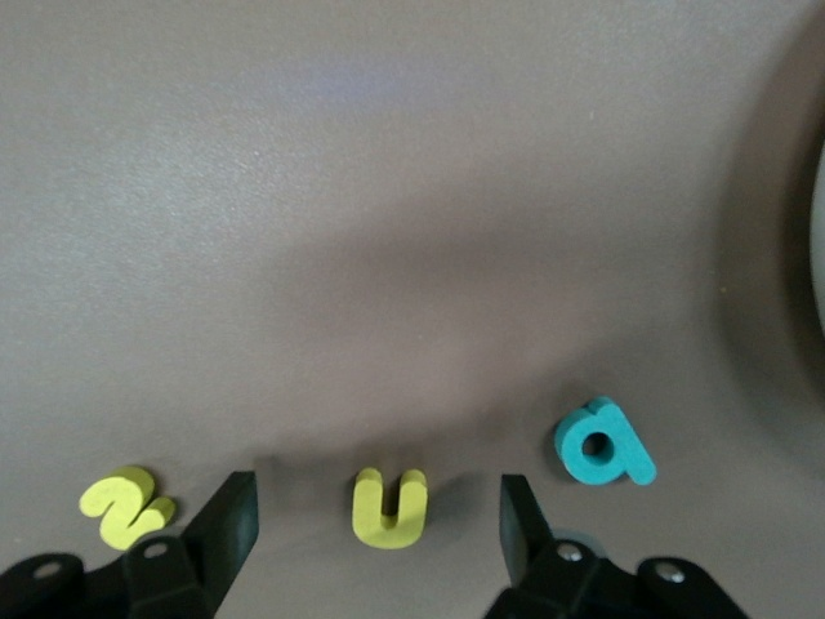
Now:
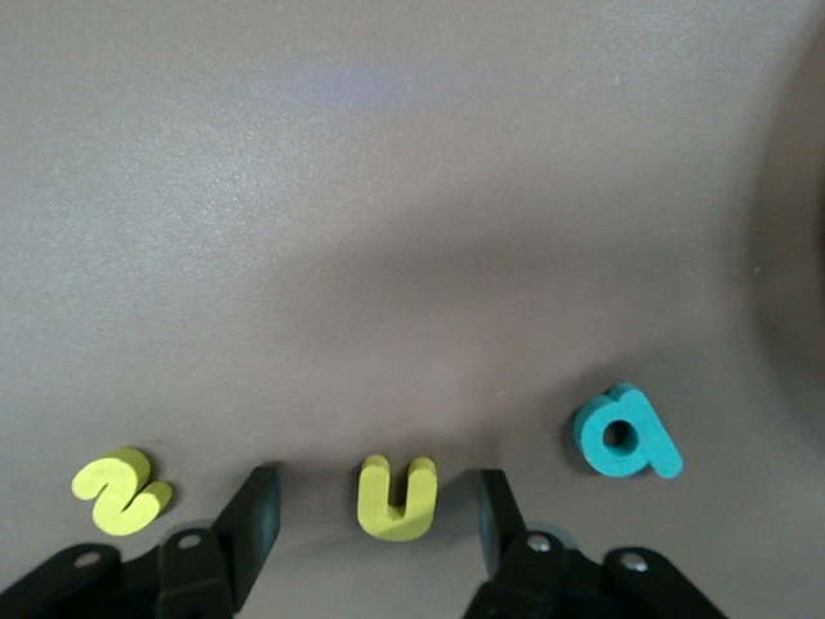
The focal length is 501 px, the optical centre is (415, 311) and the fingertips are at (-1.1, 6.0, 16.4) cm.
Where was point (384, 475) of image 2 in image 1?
[377, 486]
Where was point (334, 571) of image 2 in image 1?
[329, 578]
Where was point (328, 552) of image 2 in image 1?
[322, 560]
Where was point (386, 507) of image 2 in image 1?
[379, 517]
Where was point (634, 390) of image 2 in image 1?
[611, 403]
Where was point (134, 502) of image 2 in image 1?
[140, 518]
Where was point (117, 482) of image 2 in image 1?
[123, 500]
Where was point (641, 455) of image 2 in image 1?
[617, 464]
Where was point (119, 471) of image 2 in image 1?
[124, 489]
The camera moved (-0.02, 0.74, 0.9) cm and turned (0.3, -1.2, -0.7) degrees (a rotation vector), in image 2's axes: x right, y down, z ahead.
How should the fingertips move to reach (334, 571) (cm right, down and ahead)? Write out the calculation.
Match in image 1: (329, 578)
Lens distortion: small
Corrected for the turn = (329, 578) rotated by (-0.3, 1.2, 0.7) degrees = (336, 579)
Shift in y = 579 − 571 = 8 px, too small to triangulate
Depth by eye ≈ 16.0 cm
Right of the camera = (x − centre x) × depth / focal length = (334 − 415) × 16.0 / 501 = -2.6 cm
Down from the camera = (y − centre y) × depth / focal length = (571 − 311) × 16.0 / 501 = 8.3 cm
From the fingertips = (right, down, depth) − fingertips = (-2.6, 8.3, 16.0) − (-1.1, 6.0, 16.4) = (-1.5, 2.3, -0.4) cm
Between the fingers? no
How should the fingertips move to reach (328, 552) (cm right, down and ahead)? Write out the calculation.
Match in image 1: (322, 560)
Lens distortion: small
Corrected for the turn = (322, 560) rotated by (-0.3, 1.2, 0.7) degrees = (330, 561)
Shift in y = 561 − 552 = 9 px, too small to triangulate
Depth by eye ≈ 15.8 cm
Right of the camera = (x − centre x) × depth / focal length = (328 − 415) × 15.8 / 501 = -2.7 cm
Down from the camera = (y − centre y) × depth / focal length = (552 − 311) × 15.8 / 501 = 7.6 cm
From the fingertips = (right, down, depth) − fingertips = (-2.7, 7.6, 15.8) − (-1.1, 6.0, 16.4) = (-1.6, 1.6, -0.6) cm
Between the fingers? maybe
